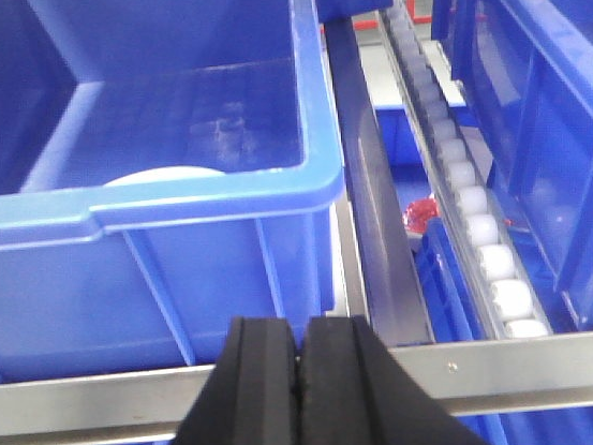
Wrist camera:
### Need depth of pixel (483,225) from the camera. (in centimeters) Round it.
About 44 centimeters from the camera.

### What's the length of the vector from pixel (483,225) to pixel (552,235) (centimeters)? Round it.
It's about 7 centimeters.

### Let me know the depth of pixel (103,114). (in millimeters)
636 millimeters from the camera.

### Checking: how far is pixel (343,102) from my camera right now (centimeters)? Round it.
It's about 56 centimeters away.

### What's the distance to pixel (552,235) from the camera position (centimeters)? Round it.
38 centimeters or so.

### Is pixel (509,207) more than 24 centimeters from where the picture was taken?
Yes

